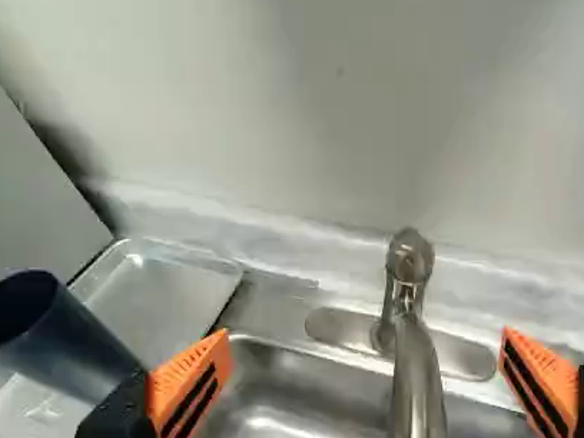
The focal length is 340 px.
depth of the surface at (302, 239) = 0.50m
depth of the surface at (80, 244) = 0.57m
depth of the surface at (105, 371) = 0.41m
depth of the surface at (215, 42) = 0.39m
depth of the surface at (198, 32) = 0.39m
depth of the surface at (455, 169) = 0.36m
